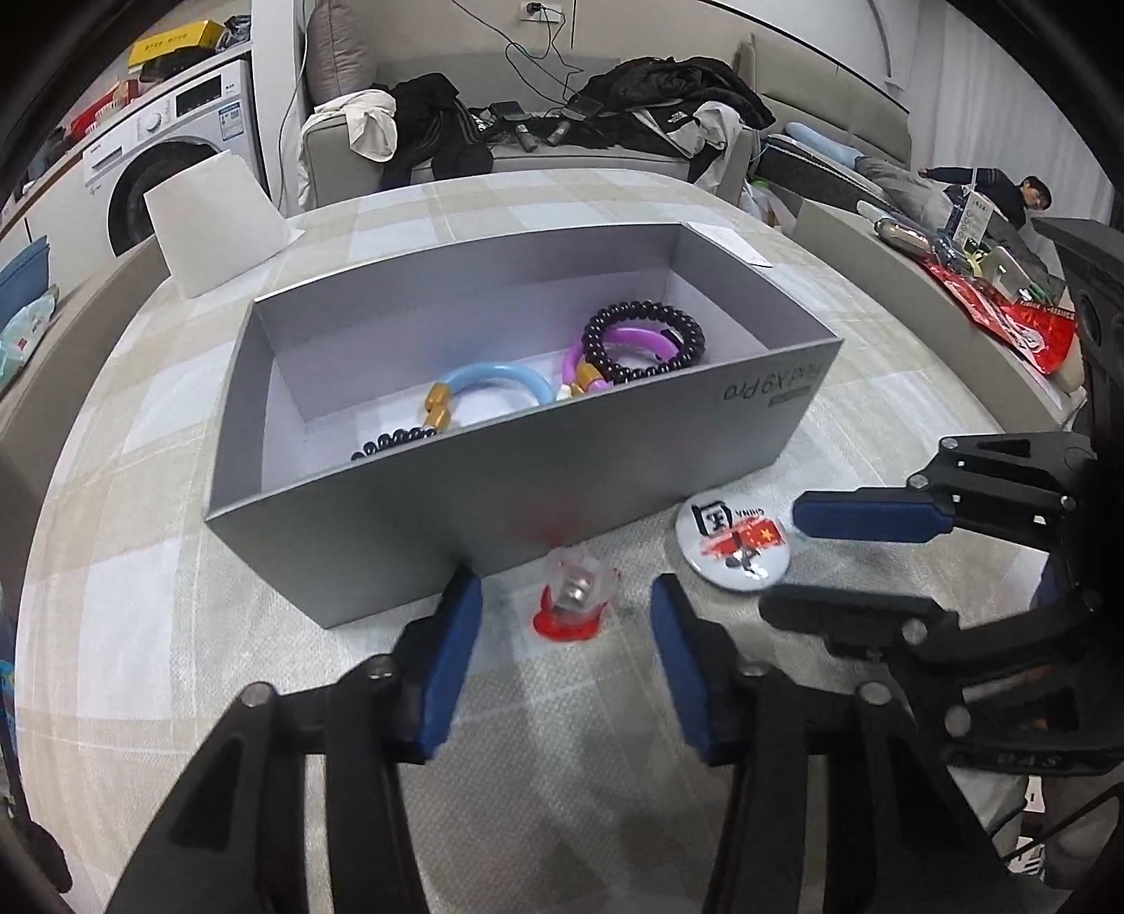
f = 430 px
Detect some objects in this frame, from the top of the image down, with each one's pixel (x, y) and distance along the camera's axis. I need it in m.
1. black bead bracelet: [690, 337]; 0.168 m
2. purple bracelet: [659, 345]; 0.178 m
3. gray cardboard box: [322, 367]; 0.141 m
4. blue bracelet: [437, 402]; 0.161 m
5. round white badge: [728, 538]; 0.129 m
6. clear red push pin: [579, 587]; 0.114 m

